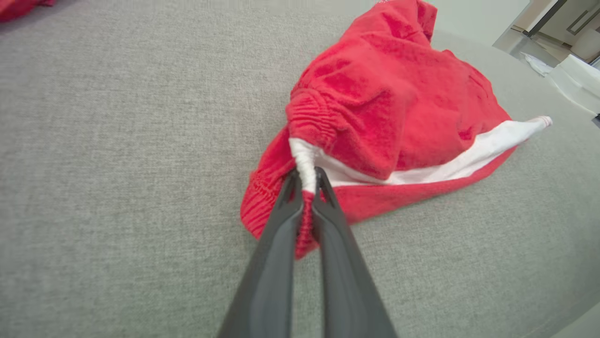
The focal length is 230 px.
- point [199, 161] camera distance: 12.7 centimetres
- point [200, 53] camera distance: 17.4 centimetres
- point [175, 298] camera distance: 9.6 centimetres
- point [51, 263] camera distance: 8.8 centimetres
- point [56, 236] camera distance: 9.3 centimetres
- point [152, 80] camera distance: 14.7 centimetres
